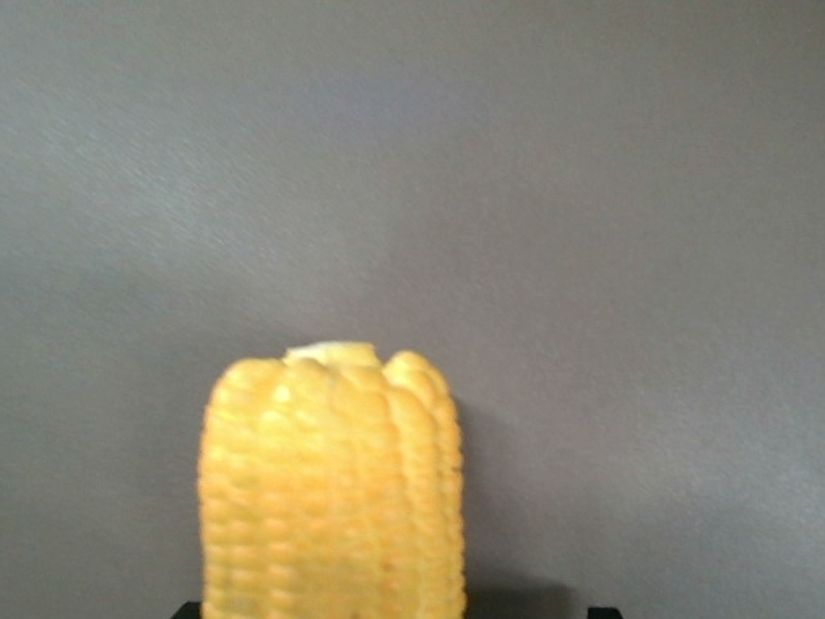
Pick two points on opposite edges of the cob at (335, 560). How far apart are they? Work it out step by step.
Actual size: about 4.7 cm
Edges: (203, 563), (463, 559)
Size in pixels = sqrt((463 - 203)^2 + (563 - 559)^2) = 260 px
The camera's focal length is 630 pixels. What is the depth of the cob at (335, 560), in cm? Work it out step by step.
Depth = focal length * actual size / size in pixels = 630 * 4.7 / 260 = 11.4 cm
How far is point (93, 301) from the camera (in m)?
0.148
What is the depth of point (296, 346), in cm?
15.0
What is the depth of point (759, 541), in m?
0.155
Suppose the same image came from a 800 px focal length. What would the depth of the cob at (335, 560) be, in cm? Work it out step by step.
Depth = focal length * actual size / size in pixels = 800 * 4.7 / 260 = 14.5 cm
